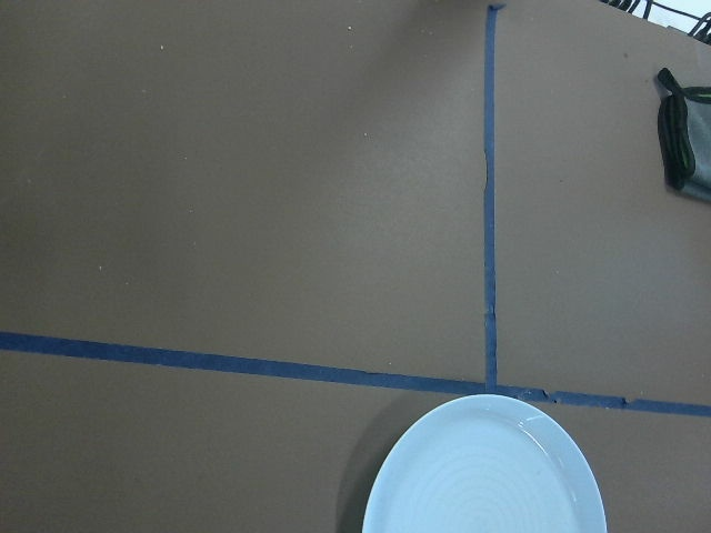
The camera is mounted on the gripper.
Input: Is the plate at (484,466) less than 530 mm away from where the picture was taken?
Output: Yep
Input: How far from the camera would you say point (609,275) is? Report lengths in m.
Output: 0.451
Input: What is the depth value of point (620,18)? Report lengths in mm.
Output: 540
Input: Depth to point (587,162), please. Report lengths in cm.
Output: 47.3
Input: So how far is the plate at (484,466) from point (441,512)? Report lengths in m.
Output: 0.045
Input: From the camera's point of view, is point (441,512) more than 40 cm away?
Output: Nope
